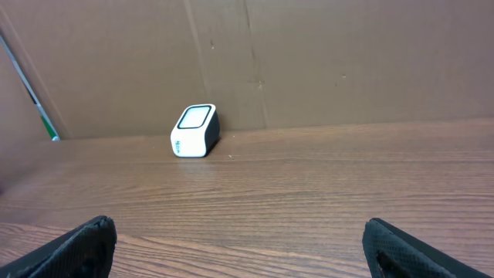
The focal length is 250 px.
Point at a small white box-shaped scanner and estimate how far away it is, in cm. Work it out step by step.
Pixel: (194, 136)
Edges: (172, 130), (219, 130)
Size in the image = 219 - 172 = 47 px
True size: about 11.3 cm
Depth = focal length * true size / size in the image = 250 * 11.3 / 47 = 60.1 cm
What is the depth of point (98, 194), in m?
0.51
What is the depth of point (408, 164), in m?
0.42
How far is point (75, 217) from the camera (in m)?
0.45
